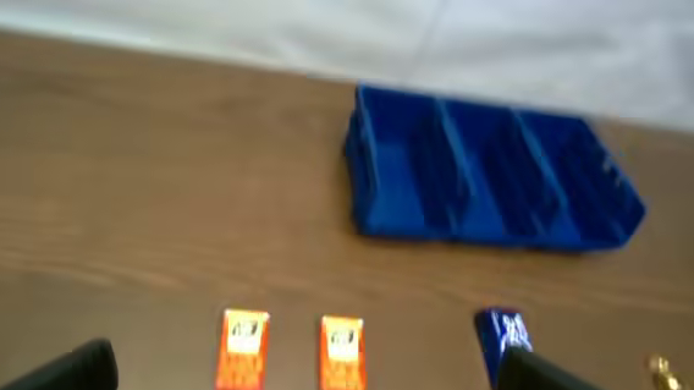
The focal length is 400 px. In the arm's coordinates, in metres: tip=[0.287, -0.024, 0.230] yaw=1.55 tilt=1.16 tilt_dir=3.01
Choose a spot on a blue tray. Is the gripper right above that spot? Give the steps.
Blue tray: at (466, 195)
Spot straight below the gripper: below the image
Error right in the image ≈ 0.183 m
Error up in the image ≈ 0.233 m
Image right, in the arm's axes = (cos(yaw), sin(yaw)) = (cos(1.55), sin(1.55)) = (0.021, 1.000)
Image up, in the arm's axes = (-sin(yaw), cos(yaw)) = (-1.000, 0.021)
Move = error right × image right + error up × image up = 0.183 × (0.021, 1.000) + 0.233 × (-1.000, 0.021) = (-0.229, 0.188) m
Target = tip + move = (0.287, -0.024) + (-0.229, 0.188) = (0.058, 0.164) m
Length of the move = √((-0.229)² + 0.188²) = 0.296 m
Lined up (within 0.02 m)? 0.296 ≥ 0.02, so no
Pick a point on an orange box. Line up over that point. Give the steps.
Orange box: at (343, 367)
Spot straight below the gripper: below the image
Error right in the image ≈ 0.081 m
Error up in the image ≈ 0.082 m
Image right, in the arm's axes = (cos(yaw), sin(yaw)) = (cos(1.55), sin(1.55)) = (0.021, 1.000)
Image up, in the arm's axes = (-sin(yaw), cos(yaw)) = (-1.000, 0.021)
Move = error right × image right + error up × image up = 0.081 × (0.021, 1.000) + 0.082 × (-1.000, 0.021) = (-0.080, 0.083) m
Target = tip + move = (0.287, -0.024) + (-0.080, 0.083) = (0.207, 0.059) m
Length of the move = √((-0.080)² + 0.083²) = 0.115 m
Lined up before the move (within 0.02 m)? 0.115 ≥ 0.02, so no
